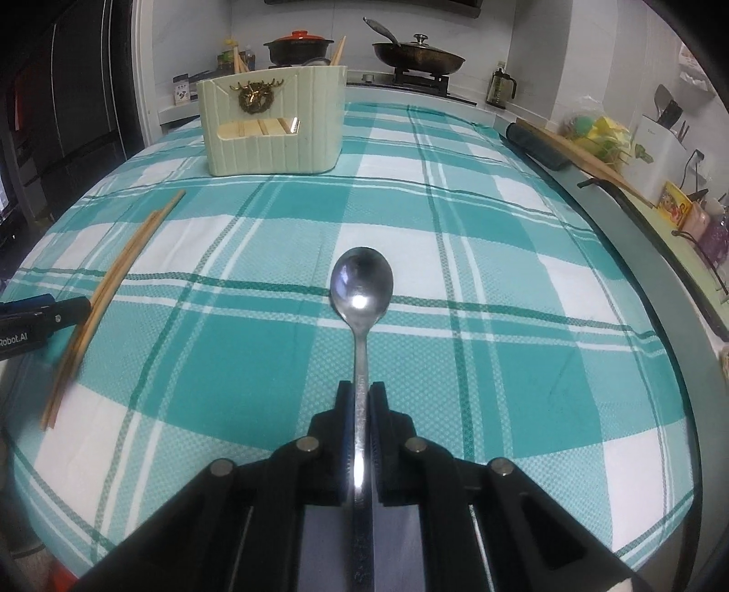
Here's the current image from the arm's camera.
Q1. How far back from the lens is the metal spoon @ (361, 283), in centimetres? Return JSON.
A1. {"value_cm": 15.4}

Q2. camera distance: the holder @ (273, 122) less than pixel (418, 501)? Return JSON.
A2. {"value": false}

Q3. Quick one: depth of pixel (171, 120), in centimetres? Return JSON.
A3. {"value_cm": 56.2}

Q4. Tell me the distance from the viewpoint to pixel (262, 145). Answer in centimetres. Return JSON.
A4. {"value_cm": 24.4}

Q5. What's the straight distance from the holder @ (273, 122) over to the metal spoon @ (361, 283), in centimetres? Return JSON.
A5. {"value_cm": 20.9}

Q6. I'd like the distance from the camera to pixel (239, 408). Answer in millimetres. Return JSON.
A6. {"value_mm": 116}

